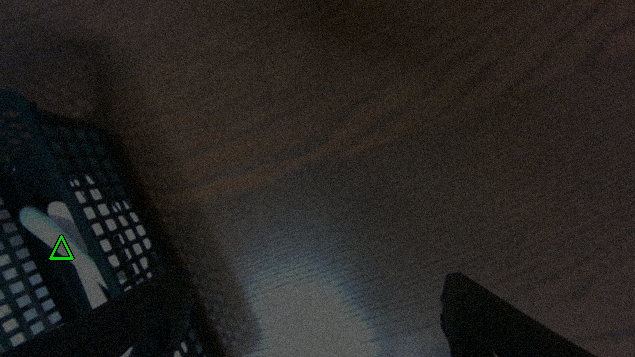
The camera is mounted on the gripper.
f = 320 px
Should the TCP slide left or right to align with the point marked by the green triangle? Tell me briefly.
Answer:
My answer: left.
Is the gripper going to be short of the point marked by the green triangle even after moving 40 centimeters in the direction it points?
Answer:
no
